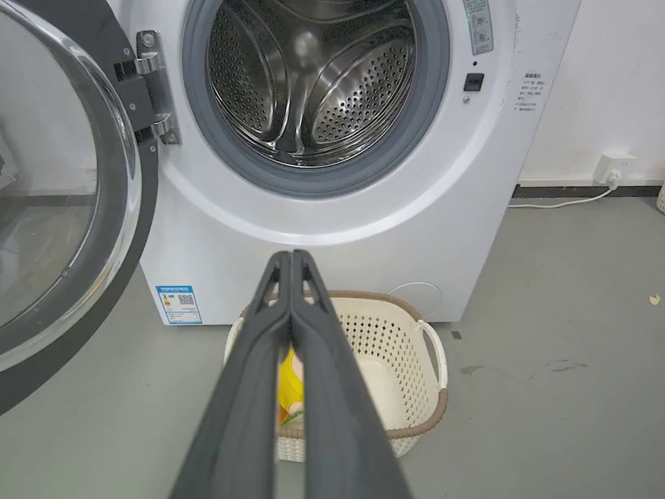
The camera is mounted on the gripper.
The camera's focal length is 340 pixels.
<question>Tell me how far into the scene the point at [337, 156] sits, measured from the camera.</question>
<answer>approximately 536 mm</answer>
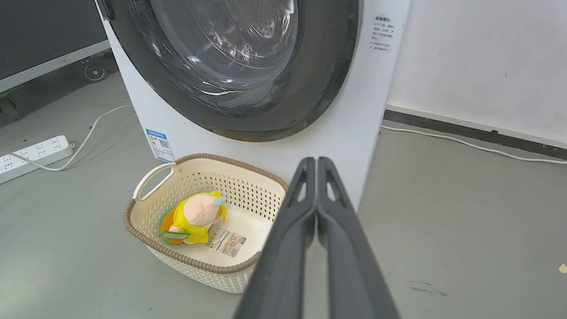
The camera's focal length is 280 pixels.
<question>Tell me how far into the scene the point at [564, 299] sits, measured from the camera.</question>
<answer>approximately 520 mm</answer>
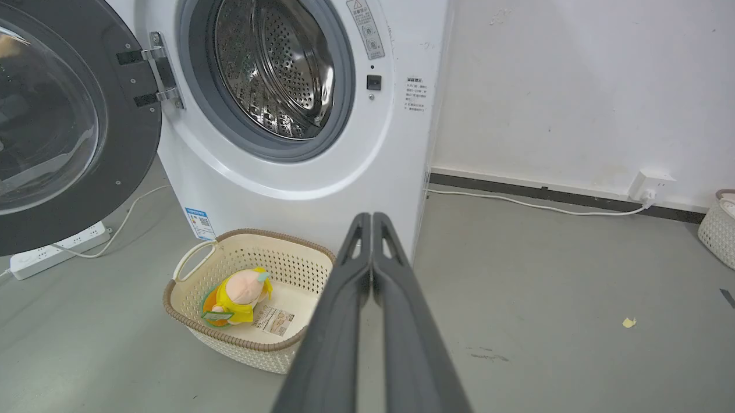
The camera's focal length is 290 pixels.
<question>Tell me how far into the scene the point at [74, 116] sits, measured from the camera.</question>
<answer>approximately 433 mm</answer>
